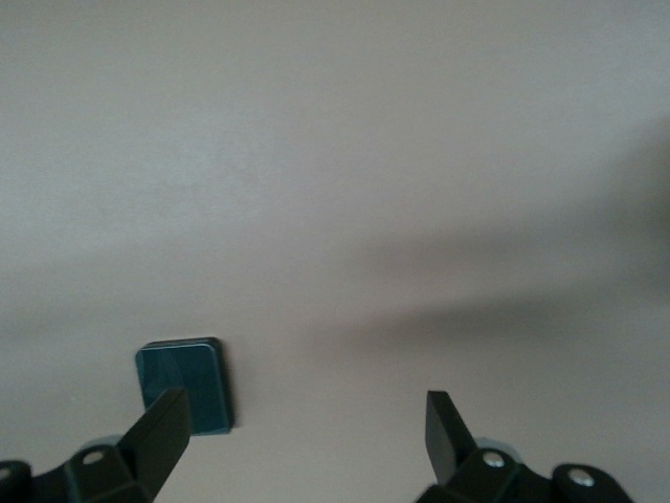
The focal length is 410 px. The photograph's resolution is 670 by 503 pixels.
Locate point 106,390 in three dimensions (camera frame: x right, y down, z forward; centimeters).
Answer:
(-21.0, 12.5, 36.5)

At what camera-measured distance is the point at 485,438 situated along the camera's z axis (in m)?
0.343

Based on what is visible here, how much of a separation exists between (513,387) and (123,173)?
1.221ft

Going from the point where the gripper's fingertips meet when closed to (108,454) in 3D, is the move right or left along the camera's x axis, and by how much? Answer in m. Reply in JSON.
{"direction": "left", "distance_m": 0.051}

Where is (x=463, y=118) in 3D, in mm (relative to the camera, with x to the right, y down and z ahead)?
(97, -103, 311)

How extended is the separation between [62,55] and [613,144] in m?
0.441

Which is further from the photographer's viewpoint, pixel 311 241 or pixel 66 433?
pixel 66 433

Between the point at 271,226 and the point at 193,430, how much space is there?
0.624 feet

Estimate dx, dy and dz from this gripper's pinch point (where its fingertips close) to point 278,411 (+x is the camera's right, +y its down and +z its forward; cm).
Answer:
(-4.1, 7.9, 19.2)

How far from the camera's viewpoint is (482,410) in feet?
1.123

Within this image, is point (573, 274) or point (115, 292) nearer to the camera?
point (573, 274)

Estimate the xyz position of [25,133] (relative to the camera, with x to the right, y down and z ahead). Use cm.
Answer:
(-26.2, -10.0, 33.7)

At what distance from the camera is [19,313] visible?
0.361m

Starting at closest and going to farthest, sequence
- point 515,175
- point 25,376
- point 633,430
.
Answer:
1. point 515,175
2. point 633,430
3. point 25,376

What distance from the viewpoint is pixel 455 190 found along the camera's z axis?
12.55 inches

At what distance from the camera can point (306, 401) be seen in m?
0.353

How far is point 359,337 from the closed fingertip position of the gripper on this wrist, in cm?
18.0

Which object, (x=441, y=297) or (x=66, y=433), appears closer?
(x=441, y=297)

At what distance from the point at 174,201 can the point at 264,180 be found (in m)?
0.079

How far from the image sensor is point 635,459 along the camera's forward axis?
33.9cm

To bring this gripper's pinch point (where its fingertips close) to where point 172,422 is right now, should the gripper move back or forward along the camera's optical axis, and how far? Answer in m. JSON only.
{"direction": "back", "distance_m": 0.029}

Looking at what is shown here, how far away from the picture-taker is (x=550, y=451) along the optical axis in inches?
13.51

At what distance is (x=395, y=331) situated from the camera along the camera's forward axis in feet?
1.110

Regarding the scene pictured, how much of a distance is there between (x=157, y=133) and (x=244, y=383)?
0.731ft

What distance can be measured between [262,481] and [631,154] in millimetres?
412

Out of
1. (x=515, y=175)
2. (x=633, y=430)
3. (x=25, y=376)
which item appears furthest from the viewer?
(x=25, y=376)

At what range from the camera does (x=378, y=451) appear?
35.4 cm
